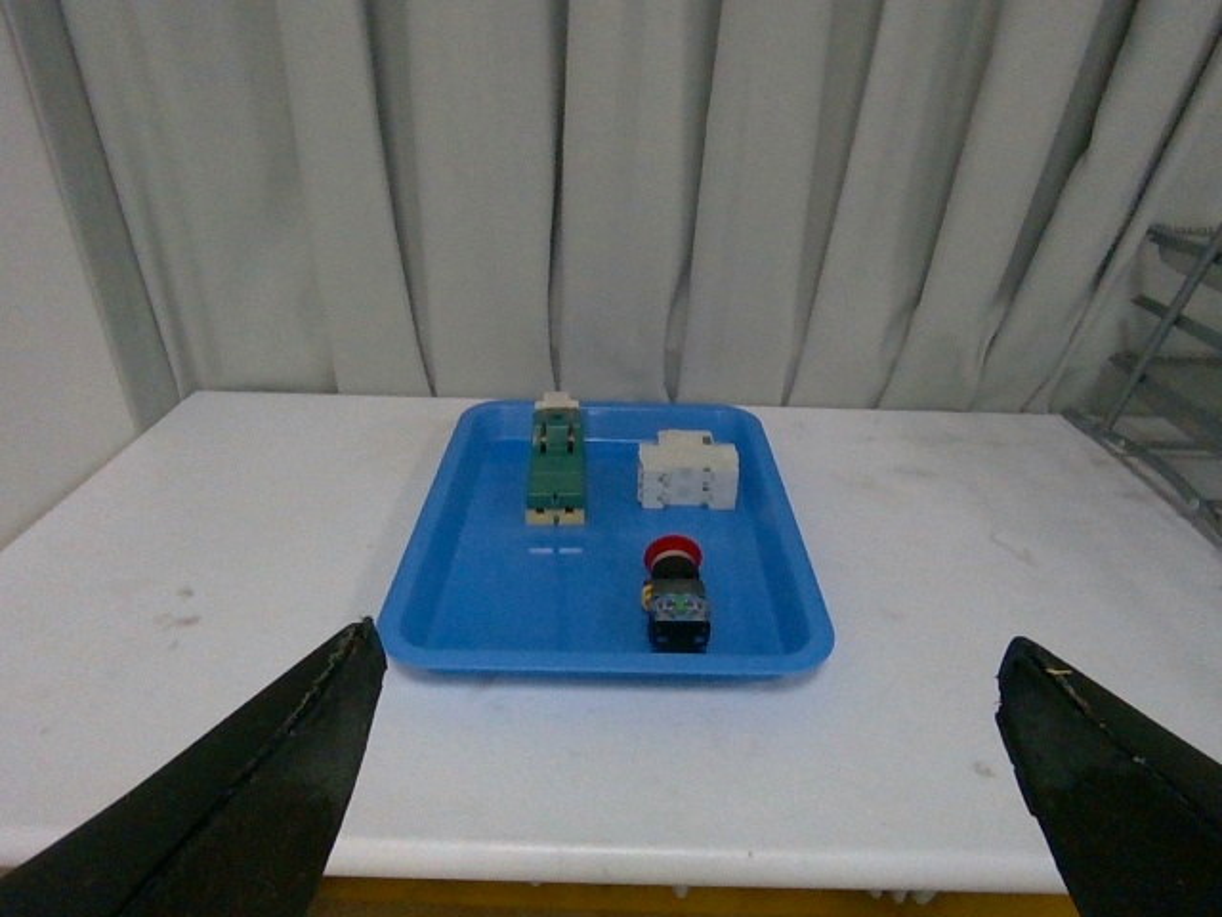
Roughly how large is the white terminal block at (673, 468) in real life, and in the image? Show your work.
True size ≈ 7.5 cm
Edges: (638, 468), (737, 470)
Size in pixels = √((737 - 638)² + (470 - 468)²) = 99 px
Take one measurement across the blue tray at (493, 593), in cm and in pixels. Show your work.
True size ≈ 25.8 cm
Edges: (413, 535), (802, 544)
Size in pixels = √((802 - 413)² + (544 - 535)²) = 389 px
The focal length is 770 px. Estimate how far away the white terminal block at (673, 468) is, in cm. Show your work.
Distance from the camera = focal length × true size / size in pixels = 770 × 7.5 / 99 = 58.3 cm
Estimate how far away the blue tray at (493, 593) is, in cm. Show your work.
Distance from the camera = focal length × true size / size in pixels = 770 × 25.8 / 389 = 51.1 cm
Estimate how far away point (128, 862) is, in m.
0.061
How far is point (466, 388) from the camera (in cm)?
73.1
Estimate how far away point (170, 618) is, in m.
0.481
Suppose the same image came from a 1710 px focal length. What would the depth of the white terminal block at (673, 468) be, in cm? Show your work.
Distance from the camera = focal length × true size / size in pixels = 1710 × 7.5 / 99 = 129.5 cm
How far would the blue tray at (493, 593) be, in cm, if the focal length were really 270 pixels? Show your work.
Distance from the camera = focal length × true size / size in pixels = 270 × 25.8 / 389 = 17.9 cm
